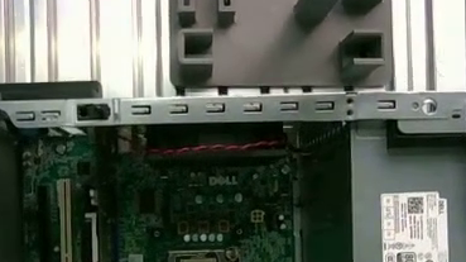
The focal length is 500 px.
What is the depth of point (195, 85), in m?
0.465
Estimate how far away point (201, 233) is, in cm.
44.6
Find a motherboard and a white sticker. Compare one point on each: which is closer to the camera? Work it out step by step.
Motherboard: pixel (133, 229), depth: about 45.1 cm
White sticker: pixel (413, 217), depth: about 31.5 cm
Depths: 31.5 < 45.1
Closer to the camera: white sticker
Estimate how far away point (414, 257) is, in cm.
31.5
